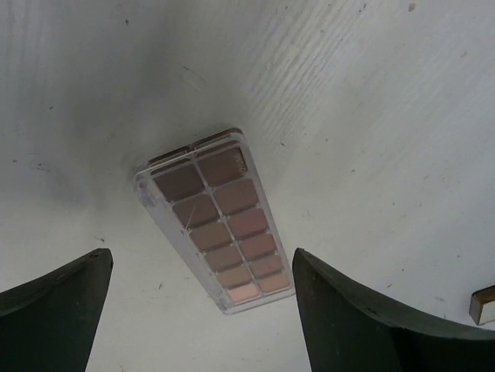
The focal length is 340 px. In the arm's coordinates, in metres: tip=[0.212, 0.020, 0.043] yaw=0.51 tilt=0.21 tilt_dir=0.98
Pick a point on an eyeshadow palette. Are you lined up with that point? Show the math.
Eyeshadow palette: pixel (200, 190)
Where the gripper would land: (192, 209)
Gap right in the picture ≈ 0.005 m
Gap up in the picture ≈ 0.012 m
Picture right, in the arm's axes = (cos(yaw), sin(yaw)) = (cos(0.51), sin(0.51)) = (0.873, 0.488)
Picture up, in the arm's axes = (-sin(yaw), cos(yaw)) = (-0.488, 0.873)
Move = gap right * picture right + gap up * picture up = 0.005 * (0.873, 0.488) + 0.012 * (-0.488, 0.873) = (-0.001, 0.013) m
New position = tip + move = (0.212, 0.020) + (-0.001, 0.013) = (0.211, 0.033) m
Distance to move = sqrt((-0.001)^2 + 0.013^2) = 0.013 m
Lined up (within 0.02 m)? 0.013 < 0.02, so yes
